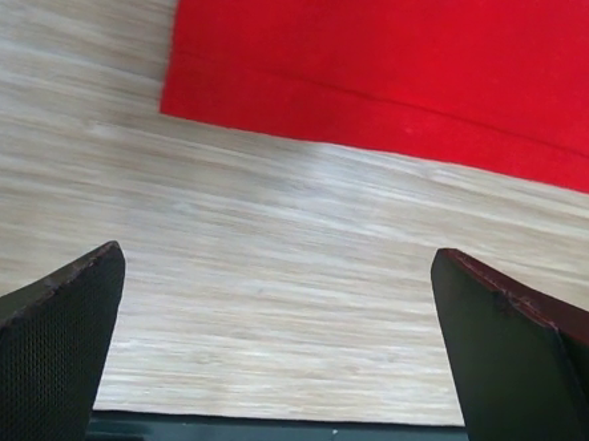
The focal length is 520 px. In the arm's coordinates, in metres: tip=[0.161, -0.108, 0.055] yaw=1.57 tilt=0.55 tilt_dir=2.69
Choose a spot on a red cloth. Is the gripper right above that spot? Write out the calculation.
Red cloth: pixel (519, 27)
Where the gripper would land: (249, 198)
Error right in the image ≈ 0.101 m
Error up in the image ≈ 0.060 m
Image right, in the arm's axes = (cos(yaw), sin(yaw)) = (cos(1.57), sin(1.57)) = (0.001, 1.000)
Image up, in the arm's axes = (-sin(yaw), cos(yaw)) = (-1.000, 0.001)
Move = error right × image right + error up × image up = 0.101 × (0.001, 1.000) + 0.060 × (-1.000, 0.001) = (-0.060, 0.101) m
Goal = tip + move = (0.161, -0.108) + (-0.060, 0.101) = (0.101, -0.007) m
Distance to move = √((-0.060)² + 0.101²) = 0.117 m
Lined up (within 0.02 m)? 0.117 ≥ 0.02, so no
